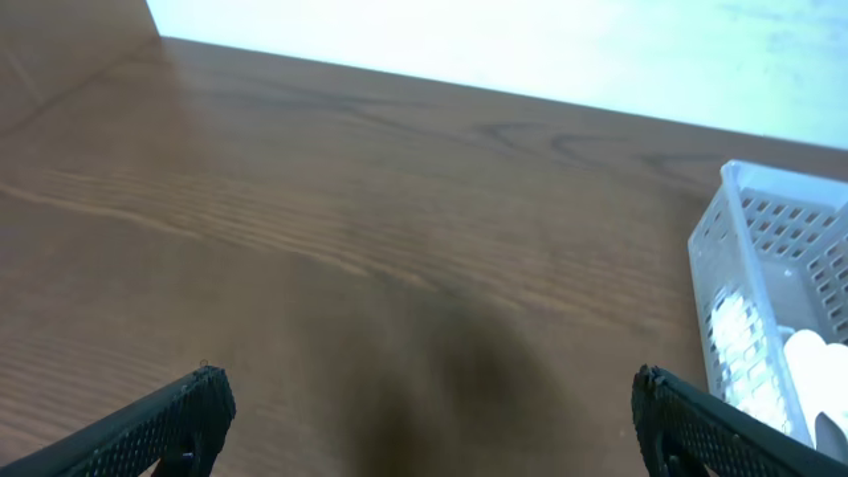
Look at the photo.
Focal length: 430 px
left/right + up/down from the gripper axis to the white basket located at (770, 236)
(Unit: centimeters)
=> 31.7 cm right, 9.9 cm down
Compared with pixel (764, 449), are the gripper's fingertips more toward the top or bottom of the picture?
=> top
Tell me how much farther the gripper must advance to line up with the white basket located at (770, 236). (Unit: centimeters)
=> 28.5 cm
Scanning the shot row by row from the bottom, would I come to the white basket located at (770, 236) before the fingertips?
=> no
